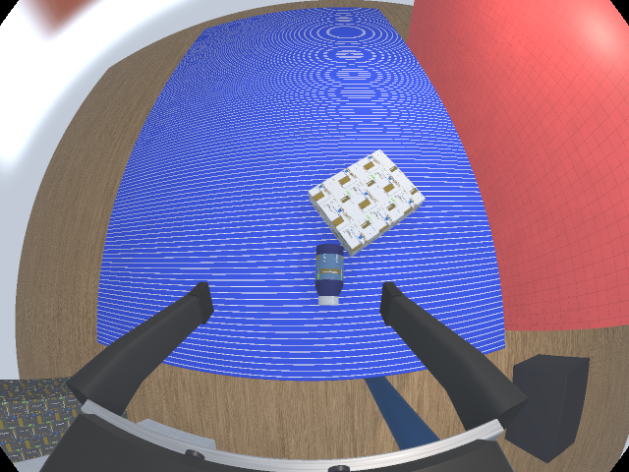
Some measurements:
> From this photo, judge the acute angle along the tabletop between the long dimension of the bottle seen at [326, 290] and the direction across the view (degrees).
around 88 degrees
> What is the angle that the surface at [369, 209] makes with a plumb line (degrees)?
around 90 degrees
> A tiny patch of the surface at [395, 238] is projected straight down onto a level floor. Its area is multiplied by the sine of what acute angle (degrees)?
around 90 degrees
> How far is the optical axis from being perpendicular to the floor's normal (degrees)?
around 72 degrees
